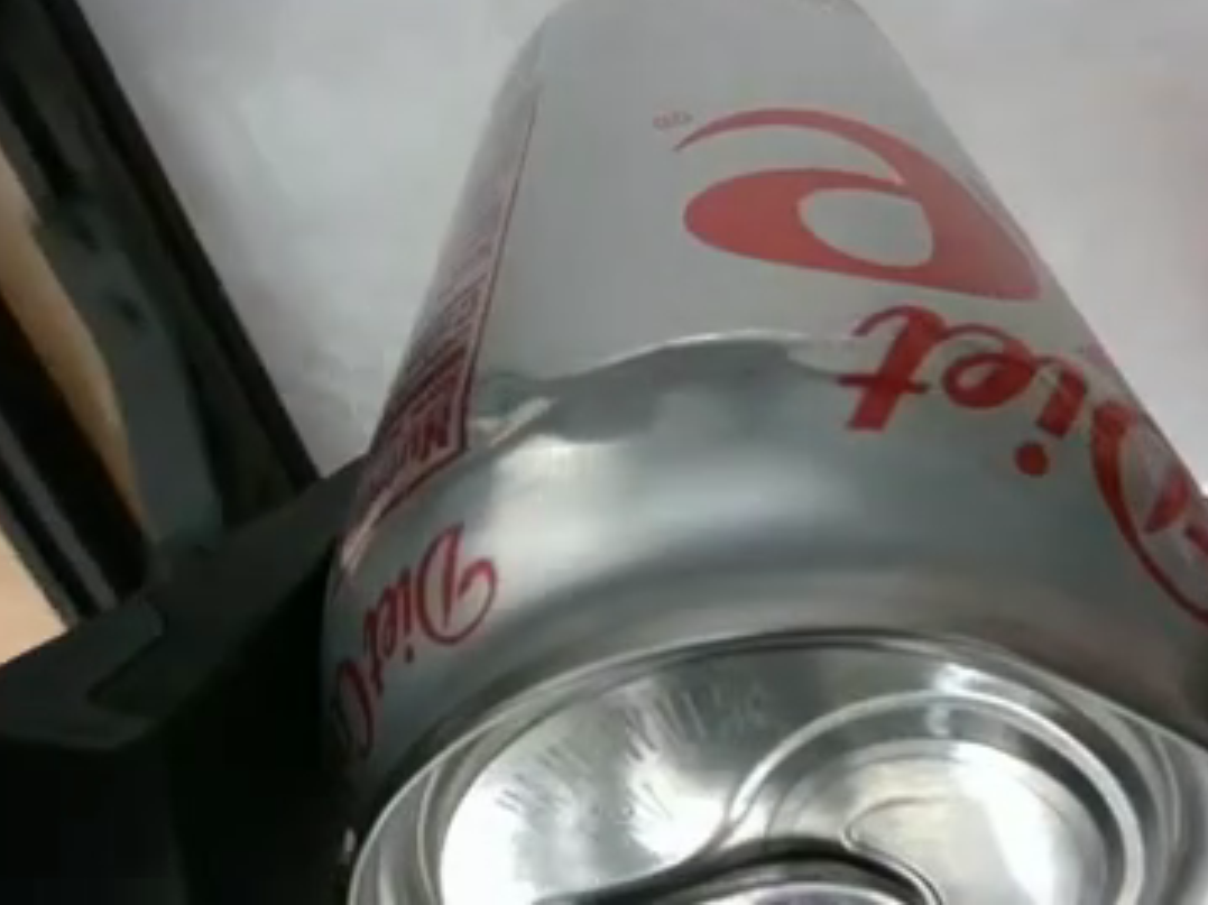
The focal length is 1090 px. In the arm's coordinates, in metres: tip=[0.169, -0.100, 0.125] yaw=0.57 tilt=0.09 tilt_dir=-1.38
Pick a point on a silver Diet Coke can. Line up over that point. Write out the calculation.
Silver Diet Coke can: at (789, 590)
Going straight down, the gripper lands at: (679, 134)
Offset right in the image ≈ 0.001 m
Offset up in the image ≈ 0.024 m (as if seen from straight overhead; perspective puts the point's pixel below the landing spot)
Image right, in the arm's axes = (cos(yaw), sin(yaw)) = (cos(0.57), sin(0.57)) = (0.842, 0.540)
Image up, in the arm's axes = (-sin(yaw), cos(yaw)) = (-0.540, 0.842)
Move = offset right · image right + offset up · image up = 0.001 · (0.842, 0.540) + 0.024 · (-0.540, 0.842) = (-0.012, 0.021) m
Target = tip + move = (0.169, -0.100) + (-0.012, 0.021) = (0.157, -0.079) m
Distance to move = √((-0.012)² + 0.021²) = 0.024 m
Lined up already (within 0.02 m)? 0.024 ≥ 0.02, so no
